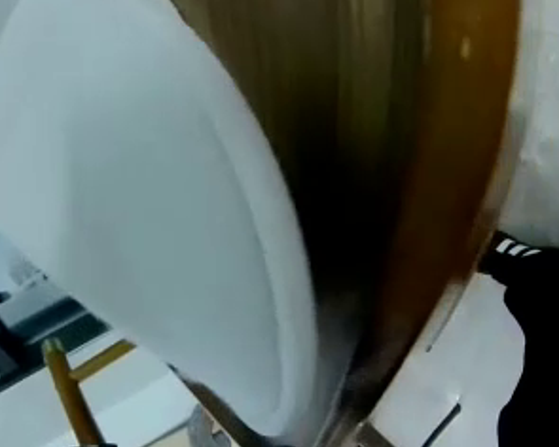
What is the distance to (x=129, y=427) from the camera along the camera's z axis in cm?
58.0

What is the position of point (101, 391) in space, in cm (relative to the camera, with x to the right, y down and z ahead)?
(-43.6, 41.4, 53.7)

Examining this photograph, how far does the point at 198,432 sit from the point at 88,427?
676mm

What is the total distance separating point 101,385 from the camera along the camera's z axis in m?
0.551

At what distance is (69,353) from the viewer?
0.613 m

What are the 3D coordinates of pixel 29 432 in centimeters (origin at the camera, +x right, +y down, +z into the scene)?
(-59.6, 49.6, 39.1)

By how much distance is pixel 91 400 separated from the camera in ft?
1.670

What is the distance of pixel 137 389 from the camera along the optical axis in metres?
0.568

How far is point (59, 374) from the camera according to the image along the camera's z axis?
23.0 cm

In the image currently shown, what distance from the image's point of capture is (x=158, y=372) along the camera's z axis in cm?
62.2

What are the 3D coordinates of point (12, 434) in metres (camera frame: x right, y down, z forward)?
(-0.647, 0.504, 0.369)

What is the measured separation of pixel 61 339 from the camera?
25.17 inches

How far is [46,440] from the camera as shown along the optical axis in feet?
1.285
